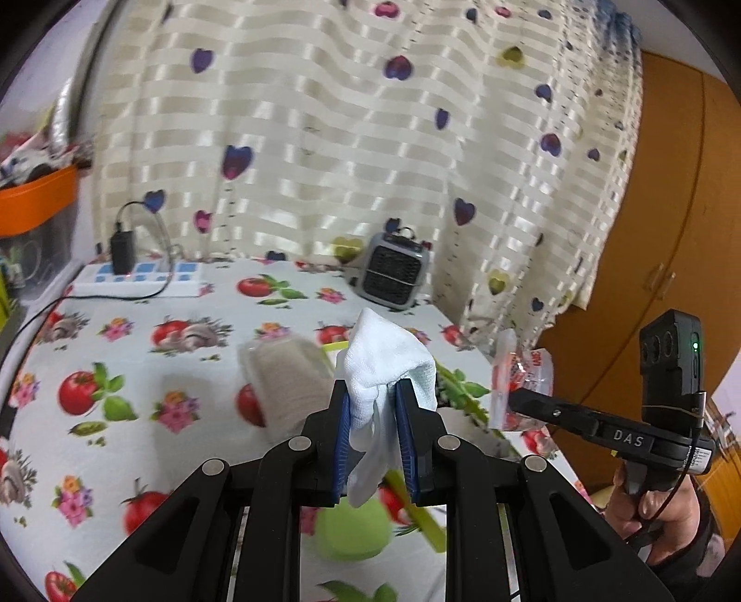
- Estimate the distance that separates the tomato-print cover located at (140, 396) and the small grey fan heater located at (394, 262).
- I get 45.2 centimeters.
- Would the small grey fan heater go between two walls 9 centimeters apart? Write 1 for yes and 0 for no.
- 0
